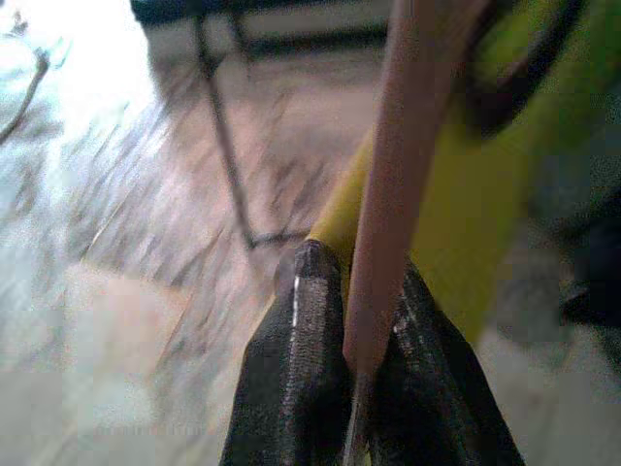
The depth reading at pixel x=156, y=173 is 1055 mm.
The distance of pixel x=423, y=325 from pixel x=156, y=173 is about 1095 mm.
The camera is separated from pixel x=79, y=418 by 740 mm.
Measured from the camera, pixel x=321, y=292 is 68 mm away.
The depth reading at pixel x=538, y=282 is 848 mm.
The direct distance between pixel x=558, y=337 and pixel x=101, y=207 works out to 1103 mm.
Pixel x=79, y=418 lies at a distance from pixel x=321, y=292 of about 875 mm.
